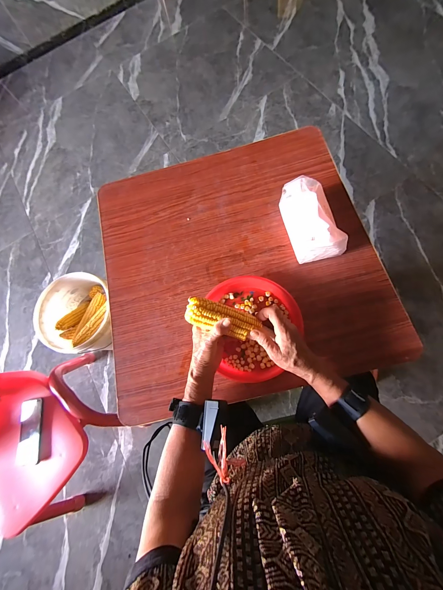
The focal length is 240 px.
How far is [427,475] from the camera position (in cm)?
31.6

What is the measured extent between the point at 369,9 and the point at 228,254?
82.02 inches

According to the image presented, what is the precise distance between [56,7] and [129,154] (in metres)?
1.265

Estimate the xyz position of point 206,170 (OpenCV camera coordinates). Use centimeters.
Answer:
(-3.8, -31.3, 61.3)

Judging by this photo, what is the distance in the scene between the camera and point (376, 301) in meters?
0.487

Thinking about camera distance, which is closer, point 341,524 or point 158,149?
point 341,524

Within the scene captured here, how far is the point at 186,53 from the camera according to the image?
4.929ft

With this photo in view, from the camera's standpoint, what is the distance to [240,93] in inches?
52.96

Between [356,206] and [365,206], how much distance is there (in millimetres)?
43

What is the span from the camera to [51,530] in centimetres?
79.8

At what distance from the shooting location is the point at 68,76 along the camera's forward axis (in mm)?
1534

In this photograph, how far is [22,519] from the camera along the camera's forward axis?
0.589 metres

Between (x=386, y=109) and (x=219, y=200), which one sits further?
(x=386, y=109)

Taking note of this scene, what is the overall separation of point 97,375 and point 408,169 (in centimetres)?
165.2

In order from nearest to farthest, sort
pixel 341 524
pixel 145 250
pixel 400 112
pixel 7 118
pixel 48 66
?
1. pixel 341 524
2. pixel 145 250
3. pixel 400 112
4. pixel 7 118
5. pixel 48 66

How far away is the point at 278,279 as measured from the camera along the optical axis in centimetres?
52.4

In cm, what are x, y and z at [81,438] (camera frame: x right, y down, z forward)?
(-36.8, 37.8, 64.2)

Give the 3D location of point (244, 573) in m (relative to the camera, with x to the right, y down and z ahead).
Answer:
(0.020, 0.239, 0.210)

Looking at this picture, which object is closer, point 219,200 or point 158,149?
point 219,200

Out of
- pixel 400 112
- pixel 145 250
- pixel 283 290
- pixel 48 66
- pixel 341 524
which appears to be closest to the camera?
pixel 341 524

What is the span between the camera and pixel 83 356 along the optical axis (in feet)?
3.005

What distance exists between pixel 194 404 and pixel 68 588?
0.911 metres

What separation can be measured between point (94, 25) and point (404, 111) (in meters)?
2.069
